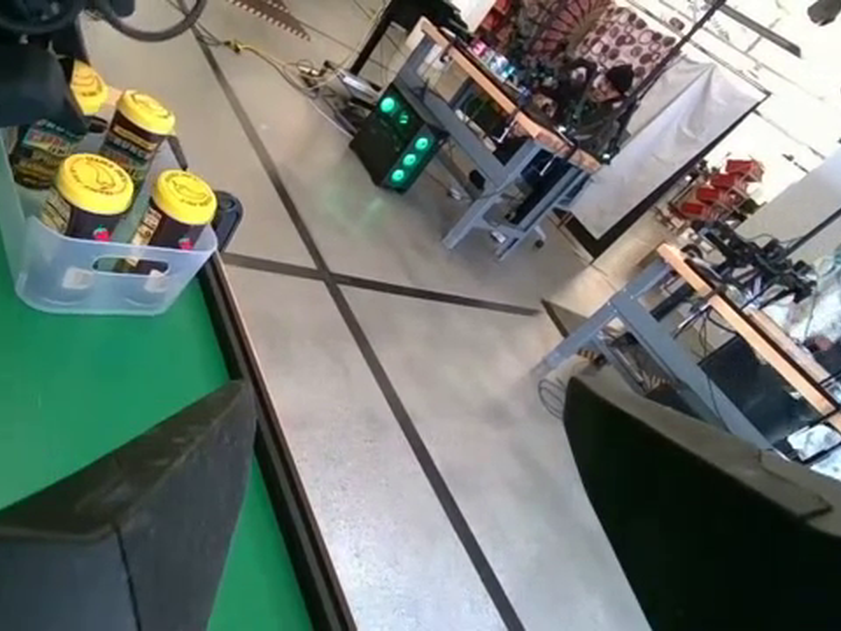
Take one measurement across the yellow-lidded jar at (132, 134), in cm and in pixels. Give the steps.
Physical size ≈ 4.6 cm
Edge pixels: (111, 121), (157, 149)
Size in pixels = sqrt((157 - 111)^2 + (149 - 121)^2) = 54 px
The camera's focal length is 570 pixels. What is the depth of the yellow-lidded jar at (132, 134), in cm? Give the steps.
Distance = focal length * physical size / size in pixels = 570 * 4.6 / 54 = 48.6 cm
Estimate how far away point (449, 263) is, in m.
3.187
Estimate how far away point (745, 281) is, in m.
2.573
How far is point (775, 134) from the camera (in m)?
4.338
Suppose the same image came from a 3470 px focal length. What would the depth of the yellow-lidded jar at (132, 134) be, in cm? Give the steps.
Distance = focal length * physical size / size in pixels = 3470 * 4.6 / 54 = 295.6 cm
